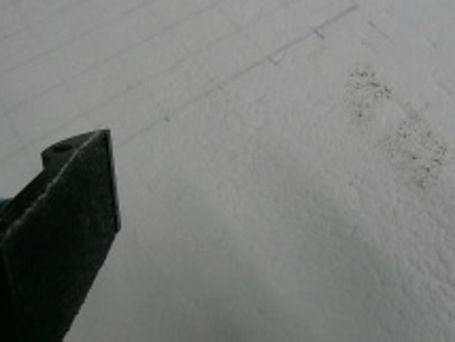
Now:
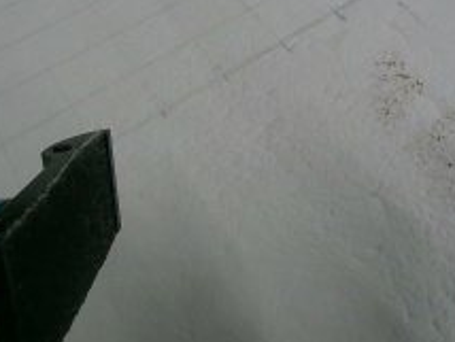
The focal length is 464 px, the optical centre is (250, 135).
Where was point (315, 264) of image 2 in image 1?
[301, 242]
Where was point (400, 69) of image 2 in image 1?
[371, 78]
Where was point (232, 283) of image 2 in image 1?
[230, 259]
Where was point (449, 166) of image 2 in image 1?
[413, 159]
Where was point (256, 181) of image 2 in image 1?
[248, 174]
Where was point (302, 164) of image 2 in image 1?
[288, 159]
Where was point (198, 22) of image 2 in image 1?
[195, 40]
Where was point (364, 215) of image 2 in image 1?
[342, 201]
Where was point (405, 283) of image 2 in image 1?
[376, 255]
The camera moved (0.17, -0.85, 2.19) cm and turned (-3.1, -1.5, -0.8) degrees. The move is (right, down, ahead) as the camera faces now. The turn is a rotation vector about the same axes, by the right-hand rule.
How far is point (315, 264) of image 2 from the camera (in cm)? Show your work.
Same point in image 1: (301, 242)
Lens distortion: small
With the camera's turn undone = (301, 242) rotated by (3.1, 1.5, 0.8) degrees = (311, 217)
Parallax in y = 217 − 264 = -47 px
Pixels from centre = 217 − 135 = 82 px
Depth = (focal length × move down − pixels from centre × move ahead) / parallax = (464 × (-0.85) − 82 × 2.19) / (-47) = (-394.4 − 179.58) / (-47) = -573.98 / (-47) = 12.2 cm
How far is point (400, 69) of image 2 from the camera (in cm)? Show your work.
Same point in image 1: (371, 78)
Lens distortion: small
With the camera's turn undone = (371, 78) rotated by (3.1, 1.5, 0.8) degrees = (386, 54)
Parallax in y = 54 − 69 = -15 px
Pixels from centre = 54 − 135 = -81 px
Depth = (focal length × move down − pixels from centre × move ahead) / parallax = (464 × (-0.85) − (-81) × 2.19) / (-15) = (-394.4 − (-177.39)) / (-15) = -217.01 / (-15) = 14.5 cm
